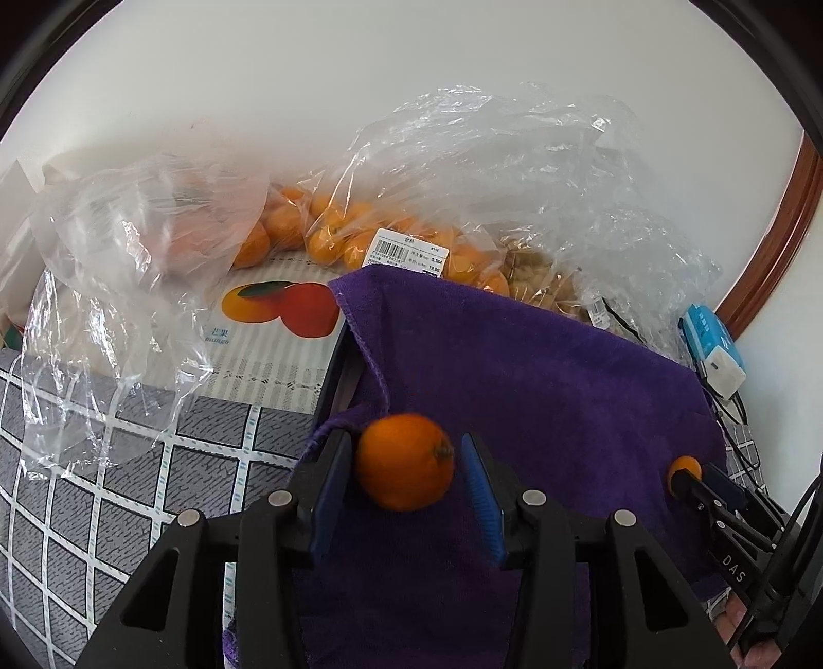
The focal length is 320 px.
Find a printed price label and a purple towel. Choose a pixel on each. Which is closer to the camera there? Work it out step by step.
Printed price label: at (395, 249), depth ≈ 22.0 cm
Purple towel: at (590, 417), depth ≈ 19.4 cm
Compare the depths: 19.4 < 22.0
Answer: purple towel
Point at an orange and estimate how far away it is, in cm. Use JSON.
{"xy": [404, 458], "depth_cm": 10.2}
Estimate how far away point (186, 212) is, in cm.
14.9
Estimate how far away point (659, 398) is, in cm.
22.1
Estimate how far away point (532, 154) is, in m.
0.216
